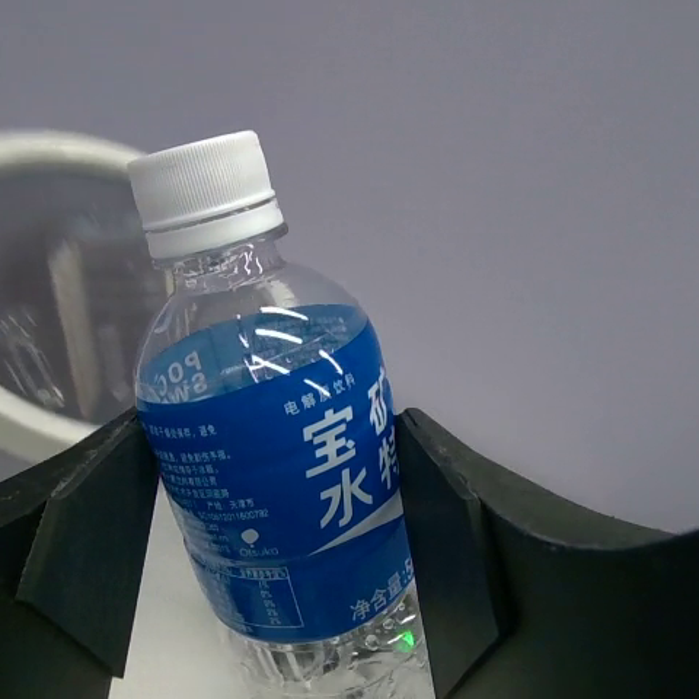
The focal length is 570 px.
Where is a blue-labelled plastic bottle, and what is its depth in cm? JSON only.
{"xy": [265, 407], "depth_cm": 11.4}
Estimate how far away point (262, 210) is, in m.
0.127
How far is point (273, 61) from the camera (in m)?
0.521
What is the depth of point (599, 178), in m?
0.556
